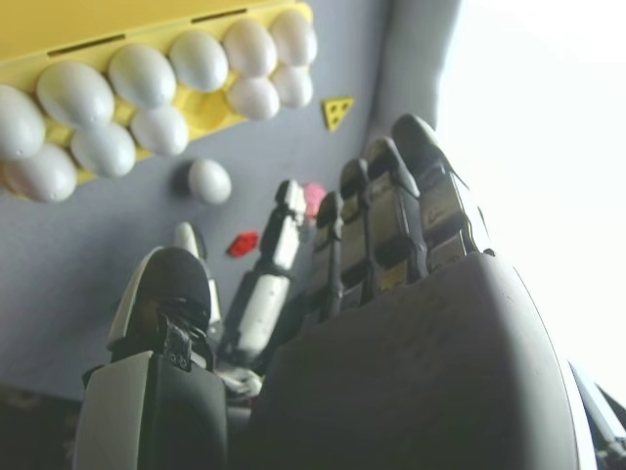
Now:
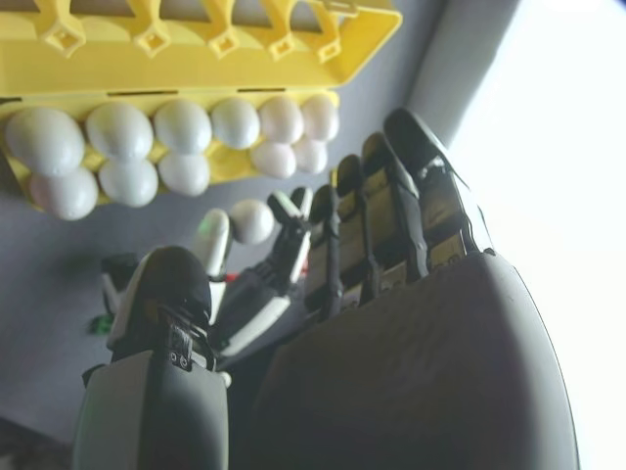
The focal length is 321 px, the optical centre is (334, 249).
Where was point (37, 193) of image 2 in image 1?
[13, 181]
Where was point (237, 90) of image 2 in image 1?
[191, 21]
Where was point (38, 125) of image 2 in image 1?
out of view
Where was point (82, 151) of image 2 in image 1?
[42, 125]
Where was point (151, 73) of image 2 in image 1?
[89, 20]
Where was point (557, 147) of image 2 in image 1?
[572, 24]
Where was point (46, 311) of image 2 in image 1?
[70, 298]
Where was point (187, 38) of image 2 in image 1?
out of view
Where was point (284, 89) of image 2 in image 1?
[245, 10]
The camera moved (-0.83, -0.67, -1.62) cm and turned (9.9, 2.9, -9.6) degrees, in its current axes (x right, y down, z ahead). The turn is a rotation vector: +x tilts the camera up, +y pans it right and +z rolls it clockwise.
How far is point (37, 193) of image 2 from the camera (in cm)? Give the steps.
Same point in image 1: (13, 181)
Lens distortion: too large to triangulate
Depth ≈ 22.3 cm
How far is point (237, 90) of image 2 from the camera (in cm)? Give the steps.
Same point in image 1: (191, 21)
Lens distortion: small
With the camera's turn undone = (191, 21) rotated by (-9.9, -2.9, 9.6) degrees = (220, 73)
Shift in x = 220 - 237 = -17 px
Pixels from centre = 220 - 334 = -114 px
Depth = (focal length * move right - pixels from centre * move ahead) / shift = (321 * (-0.83) - (-114) * (-1.62)) / (-17) = (-266.43 - 184.68) / (-17) = -451.11 / (-17) = 26.5 cm
